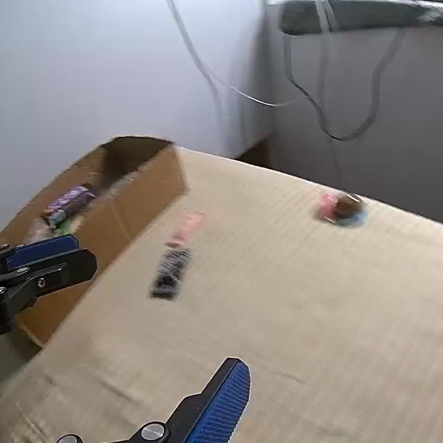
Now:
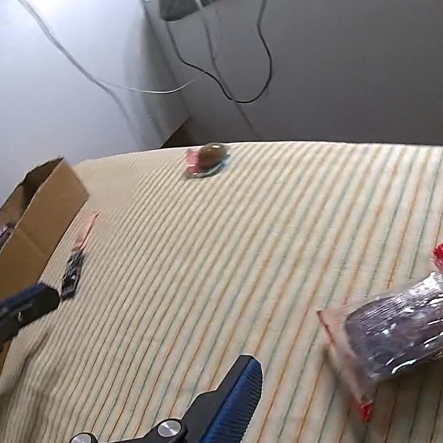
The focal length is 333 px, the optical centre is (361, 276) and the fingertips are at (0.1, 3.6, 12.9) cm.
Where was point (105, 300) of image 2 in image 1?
[219, 317]
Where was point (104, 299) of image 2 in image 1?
[218, 316]
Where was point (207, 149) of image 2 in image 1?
[345, 199]
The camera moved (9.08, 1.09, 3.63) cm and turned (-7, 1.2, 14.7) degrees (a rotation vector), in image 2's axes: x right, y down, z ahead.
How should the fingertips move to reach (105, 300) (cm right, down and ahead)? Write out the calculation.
Same point in image 1: (219, 317)
Lens distortion: too large to triangulate
Estimated depth ≈ 19.6 cm
Right of the camera ≈ -19.4 cm
Down from the camera ≈ 1.8 cm
Offset = (right, down, depth) − fingertips = (-19.4, 1.8, 19.6) − (0.1, 3.6, 12.9) = (-19.5, -1.8, 6.7) cm
Between the fingers? no
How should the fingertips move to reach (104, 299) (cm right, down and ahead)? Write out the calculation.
Same point in image 1: (218, 316)
Lens distortion: too large to triangulate
Estimated depth ≈ 19.6 cm
Right of the camera ≈ -19.5 cm
Down from the camera ≈ 1.7 cm
Offset = (right, down, depth) − fingertips = (-19.5, 1.7, 19.6) − (0.1, 3.6, 12.9) = (-19.6, -1.9, 6.7) cm
Between the fingers? no
